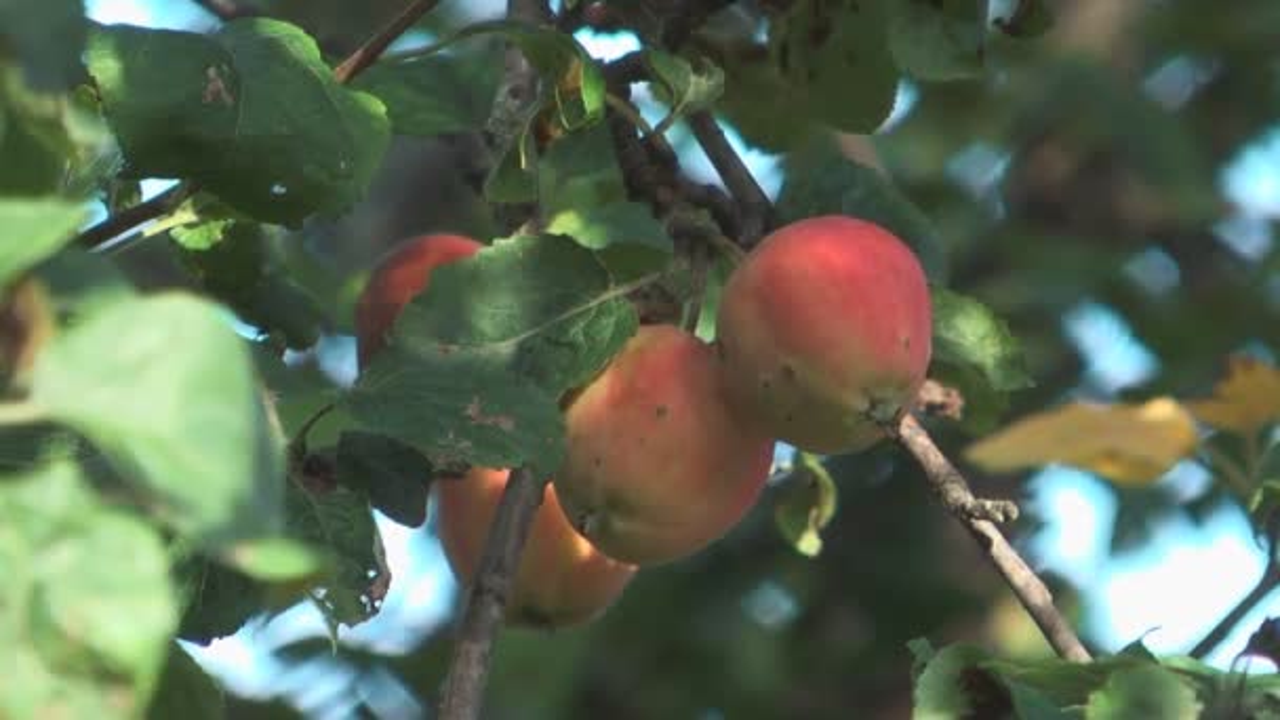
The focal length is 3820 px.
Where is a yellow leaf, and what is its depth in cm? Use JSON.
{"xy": [1095, 441], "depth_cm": 110.4}
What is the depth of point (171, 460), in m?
0.626
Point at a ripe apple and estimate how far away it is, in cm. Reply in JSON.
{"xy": [826, 333], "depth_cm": 88.5}
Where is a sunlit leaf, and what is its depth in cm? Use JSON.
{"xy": [241, 114], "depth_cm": 84.3}
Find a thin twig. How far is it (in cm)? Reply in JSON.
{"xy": [990, 537], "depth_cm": 87.9}
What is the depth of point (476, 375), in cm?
87.3
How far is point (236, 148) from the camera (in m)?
0.845
